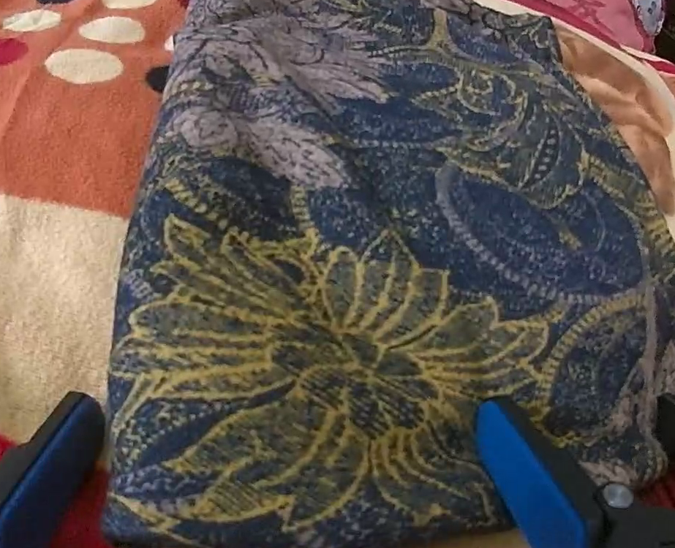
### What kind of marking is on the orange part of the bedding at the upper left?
It has rounded spots, mostly cream-coloured, with a few darker ones.

### How far does the spot at (615, 150) sit from the dark patterned garment located at (379, 239)? Report lengths in centimetres. Format: JSON
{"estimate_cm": 12.3}

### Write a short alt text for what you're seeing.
Folded floral fabric on a colourful blanket between gripper fingers

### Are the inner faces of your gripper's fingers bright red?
No, they're blue.

